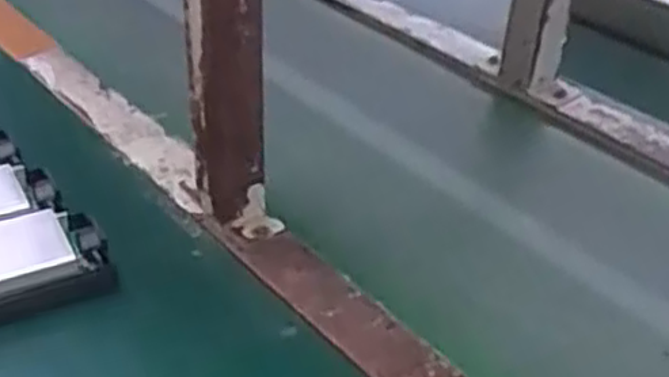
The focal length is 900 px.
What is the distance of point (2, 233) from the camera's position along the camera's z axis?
0.62 m

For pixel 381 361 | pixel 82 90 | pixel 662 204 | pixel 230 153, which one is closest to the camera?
pixel 381 361

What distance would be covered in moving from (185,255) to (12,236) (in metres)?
0.13

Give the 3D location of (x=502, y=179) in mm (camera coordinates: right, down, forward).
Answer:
(169, -9, 935)

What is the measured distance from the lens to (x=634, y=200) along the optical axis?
0.81 metres

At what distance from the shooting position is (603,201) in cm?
84.2

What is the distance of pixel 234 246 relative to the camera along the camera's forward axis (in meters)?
0.69

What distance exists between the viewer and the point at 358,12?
3.535 ft

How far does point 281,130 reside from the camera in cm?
90.7

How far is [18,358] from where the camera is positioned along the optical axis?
1.937ft

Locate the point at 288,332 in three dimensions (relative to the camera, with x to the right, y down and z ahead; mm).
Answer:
(-32, 98, 611)

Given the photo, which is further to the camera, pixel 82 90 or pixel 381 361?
pixel 82 90

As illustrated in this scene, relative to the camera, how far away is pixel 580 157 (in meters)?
0.86

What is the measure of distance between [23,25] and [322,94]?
1.476 feet

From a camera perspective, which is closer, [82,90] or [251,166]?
[251,166]

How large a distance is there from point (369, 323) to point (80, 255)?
211 millimetres

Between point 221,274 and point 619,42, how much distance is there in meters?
0.52

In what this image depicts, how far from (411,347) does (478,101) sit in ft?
1.33

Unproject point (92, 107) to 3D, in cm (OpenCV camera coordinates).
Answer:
(-24.1, -8.1, 88.6)

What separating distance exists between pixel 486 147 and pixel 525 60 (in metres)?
0.10

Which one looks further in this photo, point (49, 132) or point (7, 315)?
point (49, 132)

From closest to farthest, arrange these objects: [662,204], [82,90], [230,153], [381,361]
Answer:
[381,361], [230,153], [662,204], [82,90]

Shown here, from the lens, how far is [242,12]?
1.970 ft
